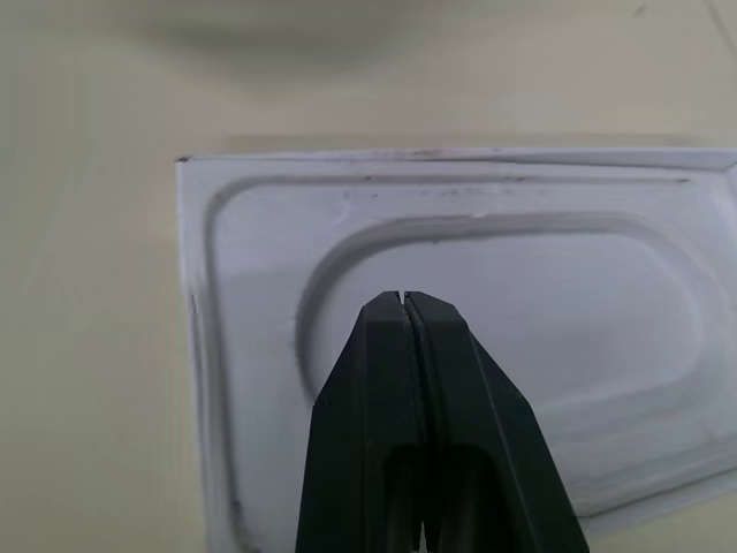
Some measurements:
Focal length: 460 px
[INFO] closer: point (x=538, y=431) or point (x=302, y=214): Point (x=538, y=431)
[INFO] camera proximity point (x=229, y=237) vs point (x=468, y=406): Point (x=468, y=406)
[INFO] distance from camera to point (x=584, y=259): 132 mm
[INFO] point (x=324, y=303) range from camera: 102 mm
